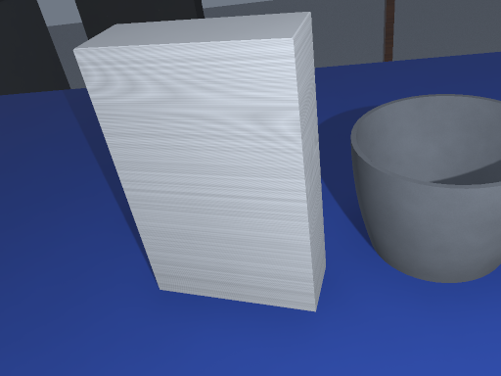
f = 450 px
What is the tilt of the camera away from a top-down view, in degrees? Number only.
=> 56
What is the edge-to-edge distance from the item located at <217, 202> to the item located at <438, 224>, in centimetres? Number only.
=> 3.0
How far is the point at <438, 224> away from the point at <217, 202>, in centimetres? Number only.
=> 14.9
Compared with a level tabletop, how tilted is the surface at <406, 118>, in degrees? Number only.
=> 87
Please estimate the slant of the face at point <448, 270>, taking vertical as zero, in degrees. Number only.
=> 14
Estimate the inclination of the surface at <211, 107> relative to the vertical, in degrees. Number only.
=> 0
